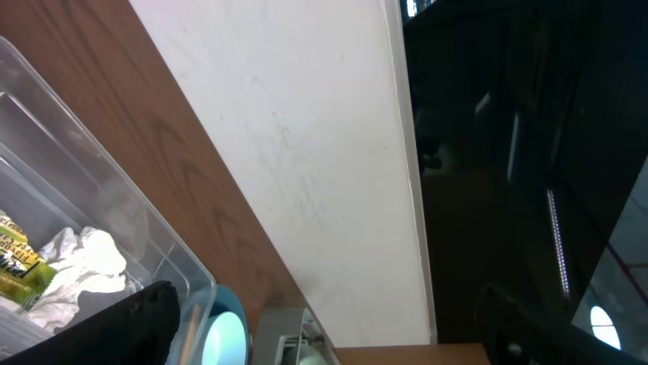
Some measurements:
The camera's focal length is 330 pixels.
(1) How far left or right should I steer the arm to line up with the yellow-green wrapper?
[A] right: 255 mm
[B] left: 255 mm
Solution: [B]
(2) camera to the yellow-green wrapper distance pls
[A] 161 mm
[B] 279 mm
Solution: [B]
